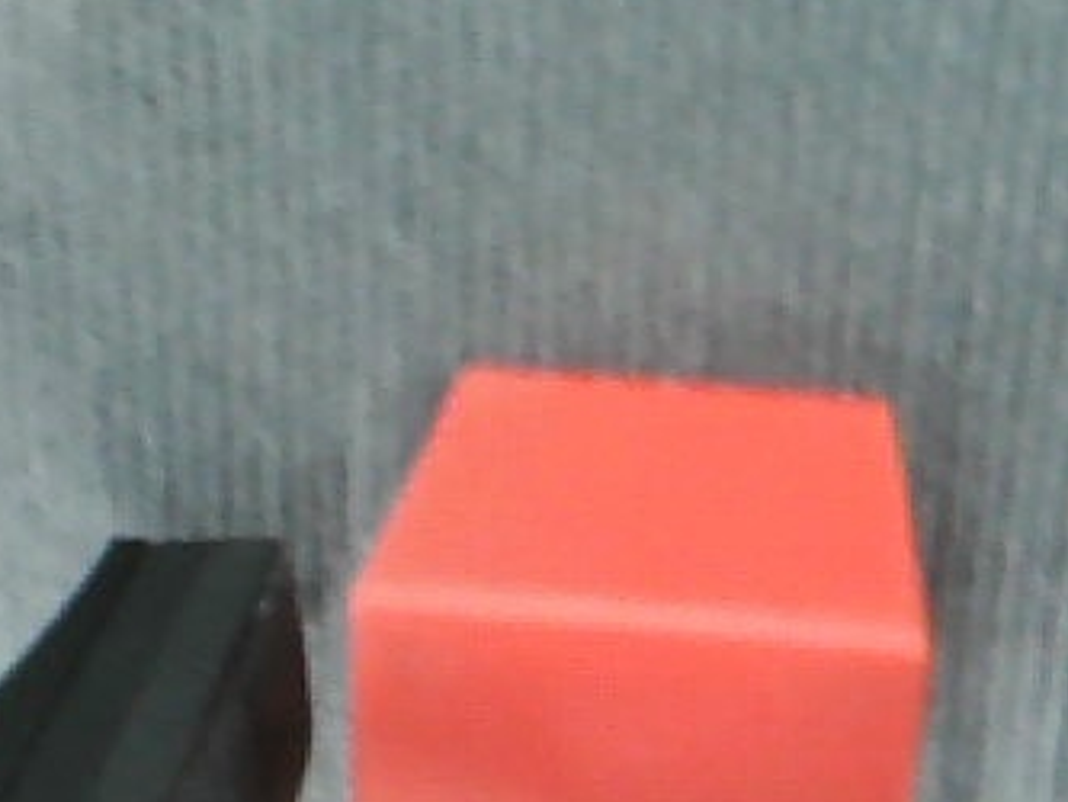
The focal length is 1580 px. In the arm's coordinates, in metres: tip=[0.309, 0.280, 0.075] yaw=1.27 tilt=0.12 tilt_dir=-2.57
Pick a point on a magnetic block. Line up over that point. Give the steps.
Magnetic block: at (643, 639)
Spot straight below the gripper: (698, 601)
Error right in the image: about -0.001 m
Error up in the image: about 0.014 m (measured in the arm's xy plane; from this camera angle, the point appears below the landing spot)
Image right, in the arm's axes = (cos(yaw), sin(yaw)) = (cos(1.27), sin(1.27)) = (0.296, 0.955)
Image up, in the arm's axes = (-sin(yaw), cos(yaw)) = (-0.955, 0.296)
Move = error right * image right + error up * image up = -0.001 * (0.296, 0.955) + 0.014 * (-0.955, 0.296) = (-0.014, 0.003) m
New position = tip + move = (0.309, 0.280) + (-0.014, 0.003) = (0.295, 0.283) m
Distance to move = sqrt((-0.014)^2 + 0.003^2) = 0.014 m
Lined up already (within 0.02 m)? 0.014 < 0.02, so yes
